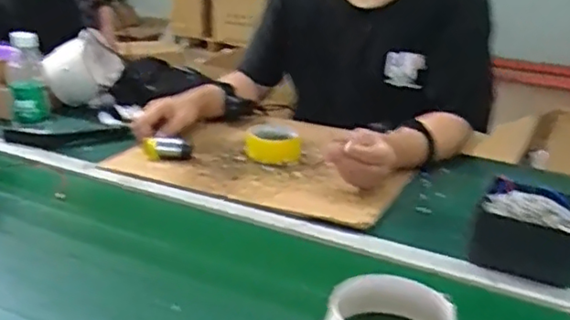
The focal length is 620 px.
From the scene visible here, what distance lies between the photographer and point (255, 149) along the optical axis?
1.089m

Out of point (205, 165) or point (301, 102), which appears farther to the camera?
point (301, 102)

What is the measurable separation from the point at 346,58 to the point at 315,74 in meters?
0.078

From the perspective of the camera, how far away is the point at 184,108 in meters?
1.127

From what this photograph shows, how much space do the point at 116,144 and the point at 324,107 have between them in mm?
460

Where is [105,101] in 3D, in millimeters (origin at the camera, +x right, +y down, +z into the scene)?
(-362, -119, 1252)

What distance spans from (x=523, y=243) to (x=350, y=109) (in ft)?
2.040

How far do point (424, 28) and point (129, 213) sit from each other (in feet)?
2.239

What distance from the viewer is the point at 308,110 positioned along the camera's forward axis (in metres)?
1.366

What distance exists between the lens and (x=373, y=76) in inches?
51.24

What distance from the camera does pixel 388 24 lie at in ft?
4.091

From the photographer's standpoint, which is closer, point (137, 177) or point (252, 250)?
point (252, 250)

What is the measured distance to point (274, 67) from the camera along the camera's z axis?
4.498 ft

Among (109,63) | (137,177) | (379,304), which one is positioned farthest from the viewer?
(109,63)

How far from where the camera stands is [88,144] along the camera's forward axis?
110.9cm

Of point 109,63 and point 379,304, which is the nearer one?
point 379,304

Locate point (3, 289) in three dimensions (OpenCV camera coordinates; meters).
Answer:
(-0.322, 0.148, 0.711)

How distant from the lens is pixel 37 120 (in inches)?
45.04

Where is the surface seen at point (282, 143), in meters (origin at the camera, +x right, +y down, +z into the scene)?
(-0.005, -0.030, 1.090)

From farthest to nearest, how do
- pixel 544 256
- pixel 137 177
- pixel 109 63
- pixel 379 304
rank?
pixel 109 63 > pixel 137 177 > pixel 544 256 > pixel 379 304

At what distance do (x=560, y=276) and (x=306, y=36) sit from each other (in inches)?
29.69

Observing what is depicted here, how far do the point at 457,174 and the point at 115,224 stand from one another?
56.9 cm

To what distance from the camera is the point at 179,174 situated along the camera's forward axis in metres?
1.006
